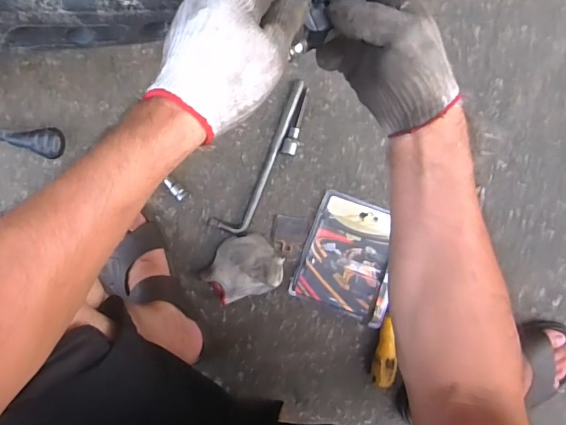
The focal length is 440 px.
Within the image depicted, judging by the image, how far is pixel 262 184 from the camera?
2.144 feet

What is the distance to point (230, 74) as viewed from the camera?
0.28 m

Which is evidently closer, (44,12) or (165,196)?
(44,12)

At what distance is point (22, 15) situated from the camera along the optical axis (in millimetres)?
320

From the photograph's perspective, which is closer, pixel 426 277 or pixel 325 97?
pixel 426 277

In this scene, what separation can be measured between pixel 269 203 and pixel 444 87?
353 mm

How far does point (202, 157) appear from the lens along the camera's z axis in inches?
26.13

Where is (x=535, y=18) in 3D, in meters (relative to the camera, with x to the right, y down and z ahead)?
(0.338, -0.261, 0.661)

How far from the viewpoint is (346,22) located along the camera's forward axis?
0.34 meters

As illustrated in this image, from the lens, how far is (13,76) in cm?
64.5

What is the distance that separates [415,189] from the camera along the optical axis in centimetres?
37.5

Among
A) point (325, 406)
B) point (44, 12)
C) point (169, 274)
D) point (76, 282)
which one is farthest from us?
point (325, 406)

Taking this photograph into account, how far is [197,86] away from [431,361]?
28.1 cm

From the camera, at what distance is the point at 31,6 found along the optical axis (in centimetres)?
31.6

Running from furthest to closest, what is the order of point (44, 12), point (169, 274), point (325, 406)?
1. point (325, 406)
2. point (169, 274)
3. point (44, 12)

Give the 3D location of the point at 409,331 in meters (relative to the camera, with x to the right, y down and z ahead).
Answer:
(0.105, 0.102, 0.380)

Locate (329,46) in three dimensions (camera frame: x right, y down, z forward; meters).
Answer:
(0.038, -0.141, 0.399)

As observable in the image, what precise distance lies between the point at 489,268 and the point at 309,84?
38.8 centimetres

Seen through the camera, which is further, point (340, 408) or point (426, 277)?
point (340, 408)

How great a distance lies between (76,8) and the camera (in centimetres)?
32.7

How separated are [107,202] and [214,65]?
107 mm

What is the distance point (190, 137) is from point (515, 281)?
1.946ft

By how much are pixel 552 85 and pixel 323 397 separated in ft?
1.82
